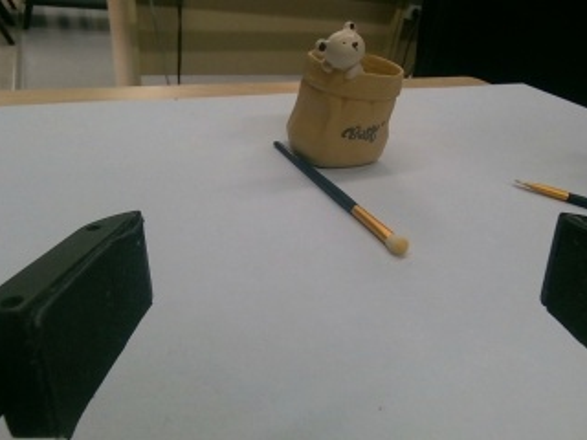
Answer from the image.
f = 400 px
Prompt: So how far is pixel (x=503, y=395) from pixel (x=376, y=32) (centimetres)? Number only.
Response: 197.9

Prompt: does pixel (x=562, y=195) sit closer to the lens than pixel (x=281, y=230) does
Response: No

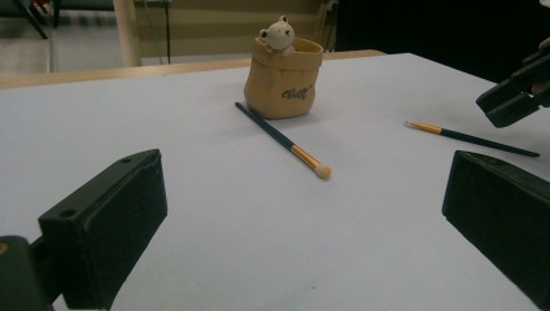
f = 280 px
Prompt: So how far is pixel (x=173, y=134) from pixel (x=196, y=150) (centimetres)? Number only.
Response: 3.7

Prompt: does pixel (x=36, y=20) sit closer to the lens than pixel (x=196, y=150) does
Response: No

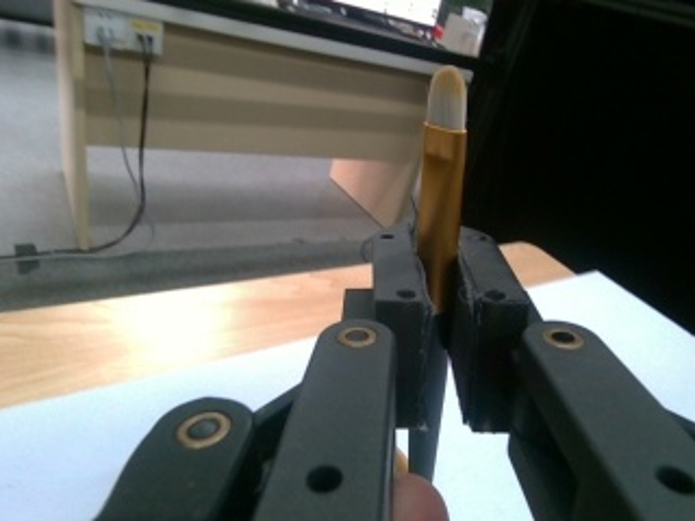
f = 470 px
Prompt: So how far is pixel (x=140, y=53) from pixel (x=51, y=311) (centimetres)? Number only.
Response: 112.2

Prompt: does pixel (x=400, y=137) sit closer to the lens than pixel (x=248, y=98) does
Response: No

